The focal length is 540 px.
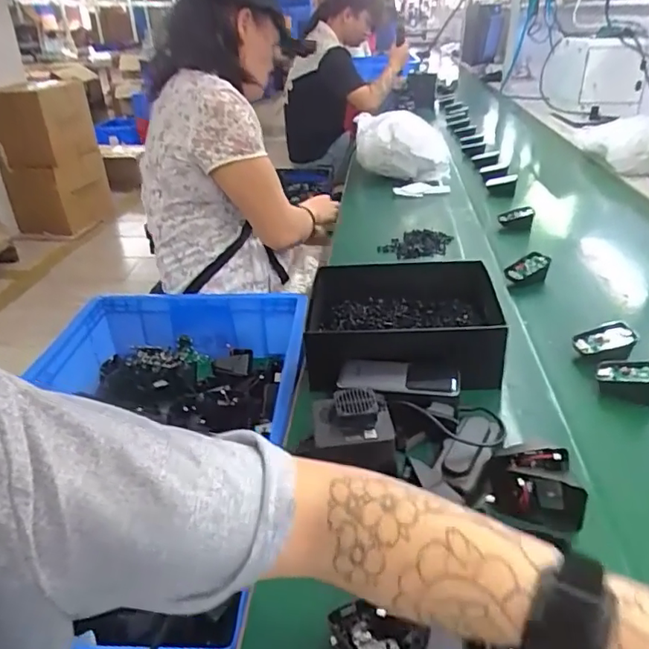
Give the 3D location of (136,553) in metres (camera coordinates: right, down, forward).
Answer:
(-0.085, 0.104, 0.244)

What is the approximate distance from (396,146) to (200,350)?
802mm

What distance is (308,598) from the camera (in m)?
0.40

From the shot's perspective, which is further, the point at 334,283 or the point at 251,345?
the point at 251,345

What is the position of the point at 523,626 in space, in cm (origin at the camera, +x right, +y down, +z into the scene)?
(9.9, 14.9, 26.6)

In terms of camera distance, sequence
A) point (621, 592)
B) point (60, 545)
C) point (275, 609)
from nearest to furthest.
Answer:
1. point (60, 545)
2. point (621, 592)
3. point (275, 609)

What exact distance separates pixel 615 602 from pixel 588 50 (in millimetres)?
2054

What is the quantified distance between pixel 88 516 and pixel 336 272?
580mm

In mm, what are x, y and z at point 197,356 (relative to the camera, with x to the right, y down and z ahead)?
(-239, 60, 1009)

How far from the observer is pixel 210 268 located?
1049mm

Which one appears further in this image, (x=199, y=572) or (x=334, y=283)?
(x=334, y=283)

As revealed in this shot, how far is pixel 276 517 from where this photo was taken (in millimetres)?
280

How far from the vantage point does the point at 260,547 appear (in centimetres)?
27.8

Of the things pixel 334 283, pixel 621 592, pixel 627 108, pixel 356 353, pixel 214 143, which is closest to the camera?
pixel 621 592

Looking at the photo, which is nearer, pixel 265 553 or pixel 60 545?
pixel 60 545

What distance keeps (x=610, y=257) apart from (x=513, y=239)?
1.013ft

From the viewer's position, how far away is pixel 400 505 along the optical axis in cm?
30.2

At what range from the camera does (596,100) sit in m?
2.00

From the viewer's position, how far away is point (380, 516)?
0.977 ft

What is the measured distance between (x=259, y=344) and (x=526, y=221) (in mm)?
592

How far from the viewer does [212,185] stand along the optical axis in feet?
3.25

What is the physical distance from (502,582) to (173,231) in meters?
0.92

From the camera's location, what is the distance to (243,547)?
0.27 meters
